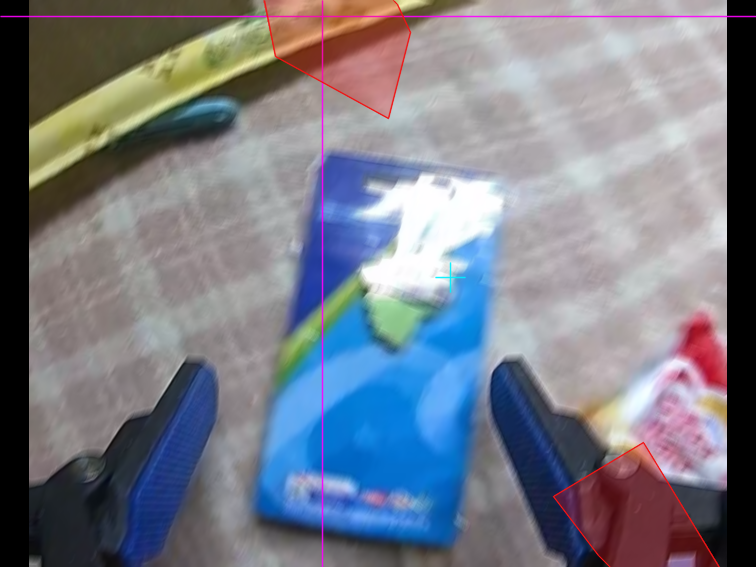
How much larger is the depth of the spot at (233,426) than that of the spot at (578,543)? 8.4 centimeters
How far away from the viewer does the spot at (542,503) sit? 8.1 centimeters
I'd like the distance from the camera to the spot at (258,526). 14.1 centimeters
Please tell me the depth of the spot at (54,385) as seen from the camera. 14.8 centimeters
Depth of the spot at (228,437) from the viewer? 14.6 centimeters
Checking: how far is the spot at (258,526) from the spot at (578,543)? 11.1 centimeters
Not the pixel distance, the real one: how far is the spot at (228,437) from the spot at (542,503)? 10.2 centimeters
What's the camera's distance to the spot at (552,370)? 15.0 centimeters
